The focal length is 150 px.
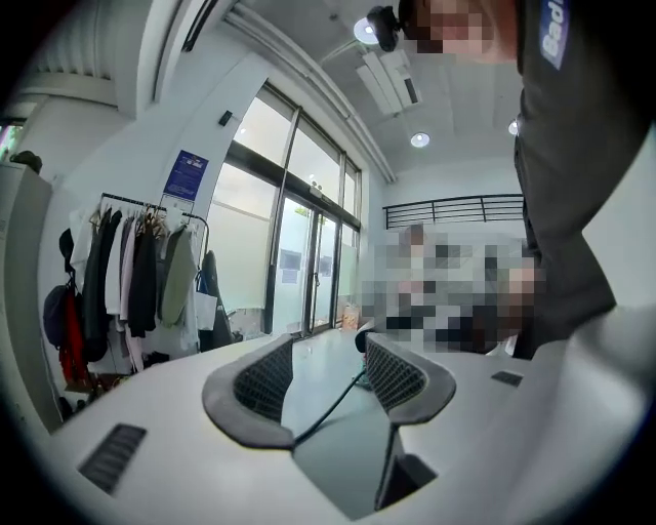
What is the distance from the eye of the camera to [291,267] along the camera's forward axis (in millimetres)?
2485

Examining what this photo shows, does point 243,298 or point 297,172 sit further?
point 297,172

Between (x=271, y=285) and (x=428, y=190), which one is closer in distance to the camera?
(x=271, y=285)

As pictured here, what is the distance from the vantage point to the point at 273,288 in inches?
85.13

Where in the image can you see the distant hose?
[333,405]

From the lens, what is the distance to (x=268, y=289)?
6.864ft

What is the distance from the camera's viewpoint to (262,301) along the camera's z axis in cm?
207.3

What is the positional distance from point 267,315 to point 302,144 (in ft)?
10.30

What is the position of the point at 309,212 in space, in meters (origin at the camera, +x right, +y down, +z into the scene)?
(-0.363, -0.893, 2.800)

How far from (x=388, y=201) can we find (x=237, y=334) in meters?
5.43

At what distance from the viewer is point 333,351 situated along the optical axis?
221.8cm

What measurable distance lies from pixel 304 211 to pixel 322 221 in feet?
1.56

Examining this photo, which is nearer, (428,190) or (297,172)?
(297,172)

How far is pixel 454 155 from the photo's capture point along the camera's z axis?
367.0cm

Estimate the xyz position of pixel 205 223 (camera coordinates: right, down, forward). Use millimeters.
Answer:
(-1025, -315, 1077)

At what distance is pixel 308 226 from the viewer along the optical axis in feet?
9.12

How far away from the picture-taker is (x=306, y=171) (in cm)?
270.6

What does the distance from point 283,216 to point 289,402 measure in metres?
2.36
